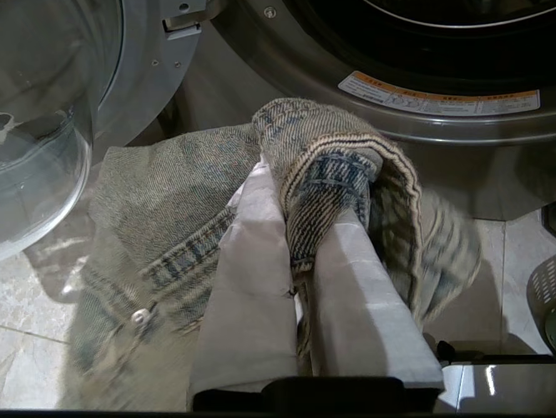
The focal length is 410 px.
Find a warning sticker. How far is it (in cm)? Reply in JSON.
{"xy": [397, 98], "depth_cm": 52.9}
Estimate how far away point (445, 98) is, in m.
0.519
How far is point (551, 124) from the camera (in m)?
0.504
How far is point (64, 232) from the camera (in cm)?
81.5
